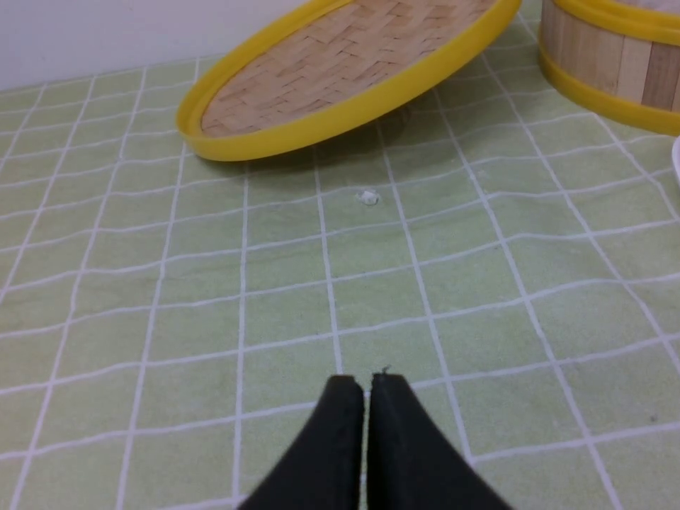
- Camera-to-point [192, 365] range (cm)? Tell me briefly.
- Close to 31.4 cm.
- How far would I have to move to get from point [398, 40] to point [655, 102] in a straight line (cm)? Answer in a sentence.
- My estimate is 19.2 cm.
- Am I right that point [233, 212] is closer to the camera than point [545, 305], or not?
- no
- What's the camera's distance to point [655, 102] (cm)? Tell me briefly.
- Maybe 39.4 cm.
